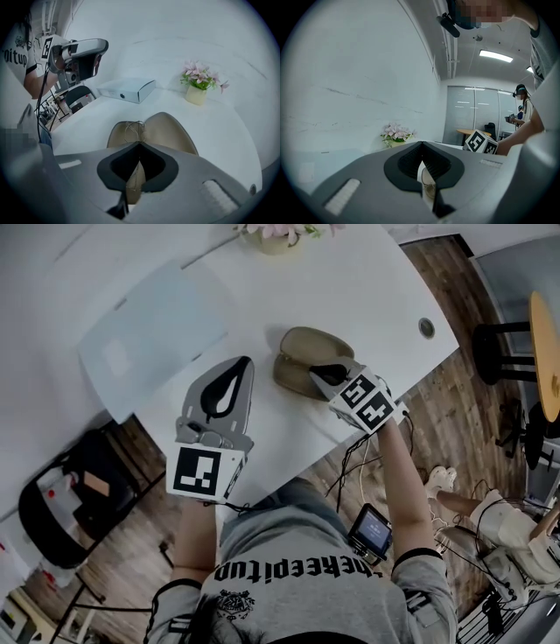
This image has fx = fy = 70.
(1) Give the depth of the spot at (171, 61) relative to the camera.
Options: 302 mm | 167 mm
Solution: 302 mm
(2) what is distance of the spot at (115, 52) to the camera
Options: 186 mm | 413 mm | 277 mm
Solution: 413 mm
(3) Say the depth of the spot at (135, 61).
Options: 400 mm | 186 mm | 86 mm
Solution: 400 mm
(4) How far away from the viewer does the spot at (119, 94) sit?
Options: 317 mm | 163 mm | 84 mm
Solution: 317 mm
(5) What depth would a depth sensor at the camera report for the spot at (185, 127)?
Options: 327 mm | 590 mm | 181 mm | 100 mm
Solution: 181 mm
(6) Does the spot at (161, 106) appear deeper in the image than the spot at (110, 61)?
Options: No | Yes
Solution: No
